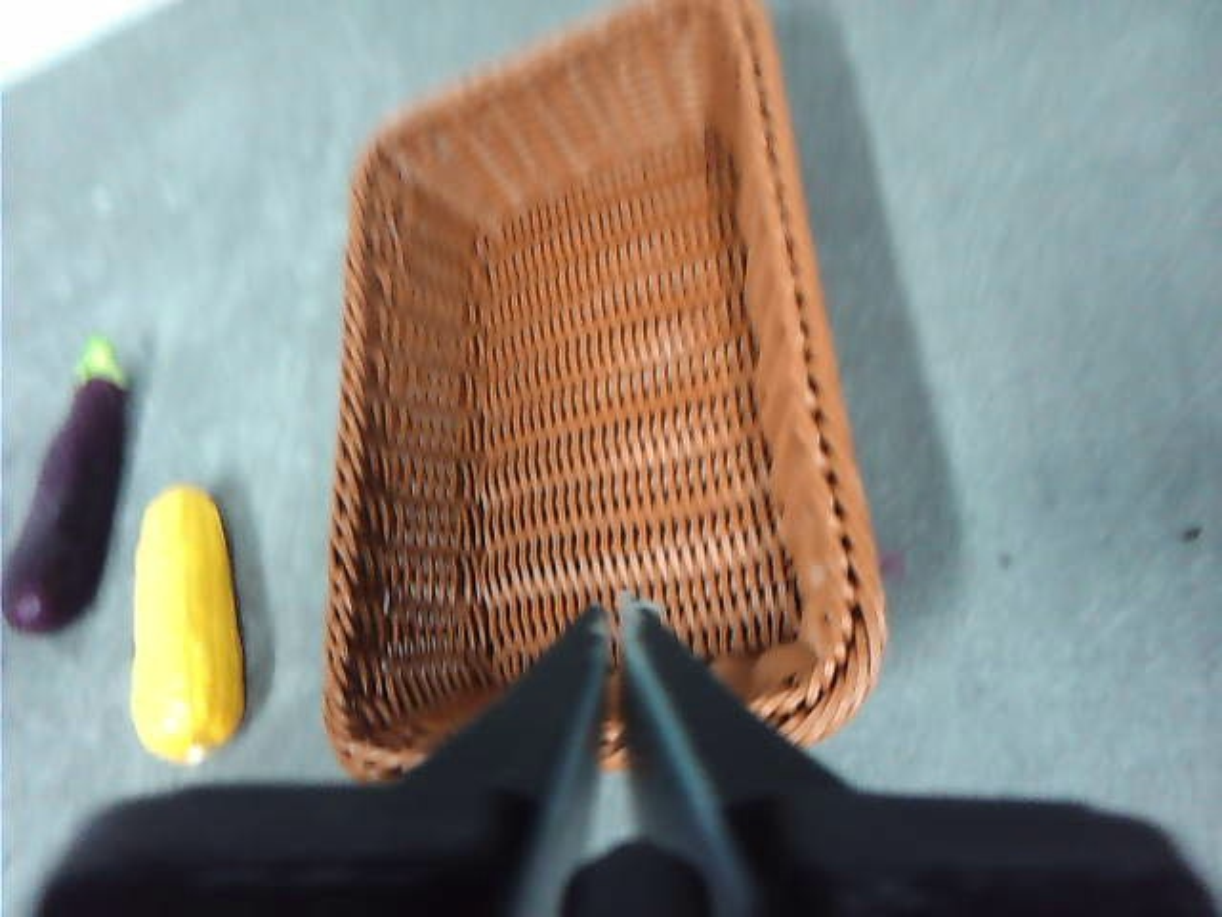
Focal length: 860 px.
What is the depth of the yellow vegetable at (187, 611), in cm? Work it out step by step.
True span ≈ 12.9 cm
Endpoints: (187, 488), (187, 763)
Span in the image = 763 - 488 = 275 px
Depth = focal length * true span / span in the image = 860 * 12.9 / 275 = 40.3 cm
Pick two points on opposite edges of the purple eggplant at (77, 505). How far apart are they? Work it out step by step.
True span ≈ 15.2 cm
Endpoints: (31, 629), (124, 380)
Span in the image = sqrt((124 - 31)^2 + (629 - 380)^2) = 266 px
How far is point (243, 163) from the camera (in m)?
0.542
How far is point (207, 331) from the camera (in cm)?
50.0
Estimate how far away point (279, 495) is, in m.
0.430
